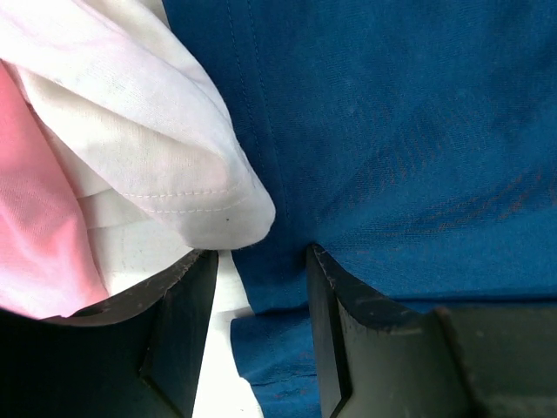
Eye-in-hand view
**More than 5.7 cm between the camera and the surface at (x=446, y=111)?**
yes

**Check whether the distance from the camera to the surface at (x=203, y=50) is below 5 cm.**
no

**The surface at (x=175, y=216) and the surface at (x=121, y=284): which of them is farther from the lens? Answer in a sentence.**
Between the surface at (x=175, y=216) and the surface at (x=121, y=284), the greater distance from the camera belongs to the surface at (x=121, y=284).

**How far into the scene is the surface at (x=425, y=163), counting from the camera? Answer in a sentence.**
The surface at (x=425, y=163) appears at a camera distance of 13.0 cm.

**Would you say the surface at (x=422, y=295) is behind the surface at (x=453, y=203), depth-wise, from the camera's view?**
yes

